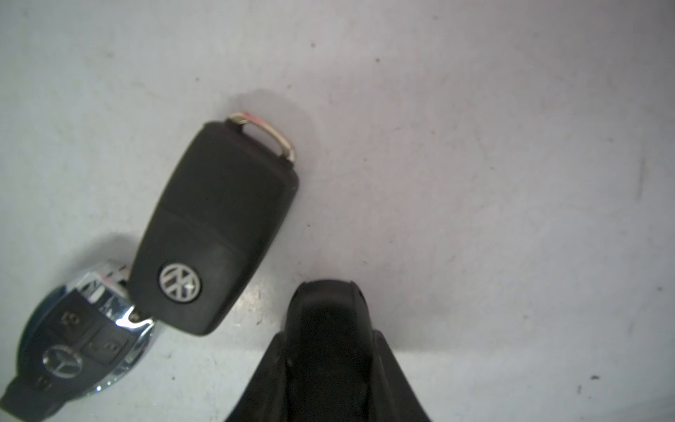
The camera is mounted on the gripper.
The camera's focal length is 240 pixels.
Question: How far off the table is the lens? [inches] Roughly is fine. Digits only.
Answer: 3

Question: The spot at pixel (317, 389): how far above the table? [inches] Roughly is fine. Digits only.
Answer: 1

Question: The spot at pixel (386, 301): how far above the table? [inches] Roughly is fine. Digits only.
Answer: 0

